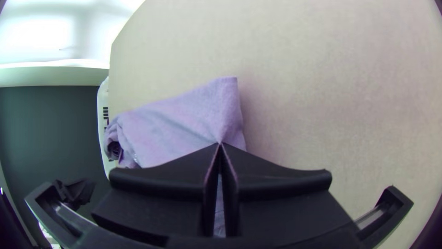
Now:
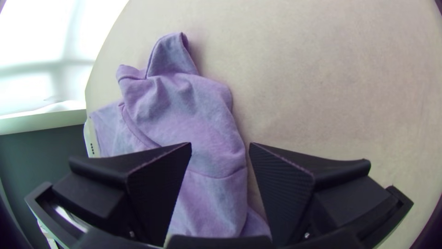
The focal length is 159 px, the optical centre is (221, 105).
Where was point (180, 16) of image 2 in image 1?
out of view
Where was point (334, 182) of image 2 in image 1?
on the gripper
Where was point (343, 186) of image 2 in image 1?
on the gripper
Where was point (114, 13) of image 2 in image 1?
out of view
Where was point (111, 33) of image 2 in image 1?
out of view
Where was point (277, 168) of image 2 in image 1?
on the gripper
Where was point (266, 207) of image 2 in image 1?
on the gripper
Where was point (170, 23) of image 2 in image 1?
out of view
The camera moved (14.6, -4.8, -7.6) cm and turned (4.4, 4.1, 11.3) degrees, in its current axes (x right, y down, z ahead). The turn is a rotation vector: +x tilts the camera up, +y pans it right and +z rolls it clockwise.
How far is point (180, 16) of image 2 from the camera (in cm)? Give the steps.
Same point in image 1: out of view, so can't triangulate
Estimated depth ≈ 16.1 cm
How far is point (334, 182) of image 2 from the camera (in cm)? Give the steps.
Same point in image 1: it moves with the camera, so can't triangulate
Estimated depth ≈ 3.8 cm
